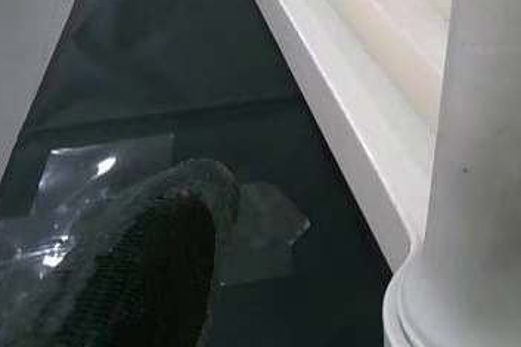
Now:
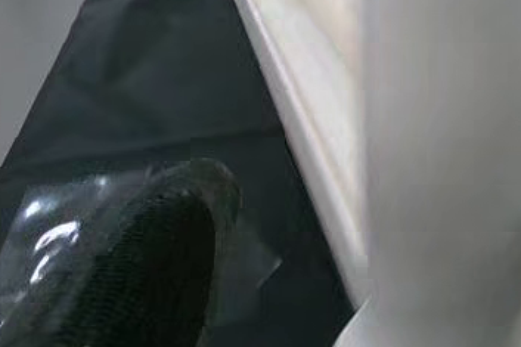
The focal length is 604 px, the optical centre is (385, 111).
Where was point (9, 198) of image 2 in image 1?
[33, 160]
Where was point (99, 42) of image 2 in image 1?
[107, 11]
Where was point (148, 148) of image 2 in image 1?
[167, 115]
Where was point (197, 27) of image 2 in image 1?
out of view
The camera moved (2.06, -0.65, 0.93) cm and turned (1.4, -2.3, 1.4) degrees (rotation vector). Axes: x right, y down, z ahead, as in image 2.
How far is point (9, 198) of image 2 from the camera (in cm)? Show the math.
In image 1: (33, 160)
Lens distortion: small
With the camera's turn undone = (33, 160) rotated by (-1.4, 2.3, -1.4) degrees = (65, 182)
Shift in x = 65 - 9 = 56 px
Pixels from centre = 65 - 385 = -320 px
Depth = (focal length * move right - pixels from centre * move ahead) / shift = (604 * 2.06 - (-320) * 0.93) / 56 = (1244.24 - (-297.6)) / 56 = 1541.84 / 56 = 27.5 cm
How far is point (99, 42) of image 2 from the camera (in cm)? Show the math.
In image 1: (107, 11)
Lens distortion: small
With the camera's turn undone = (107, 11) rotated by (-1.4, 2.3, -1.4) degrees = (135, 34)
Shift in x = 135 - 99 = 36 px
Pixels from centre = 135 - 385 = -250 px
Depth = (focal length * move right - pixels from centre * move ahead) / shift = (604 * 2.06 - (-250) * 0.93) / 36 = (1244.24 - (-232.5)) / 36 = 1476.74 / 36 = 41.0 cm
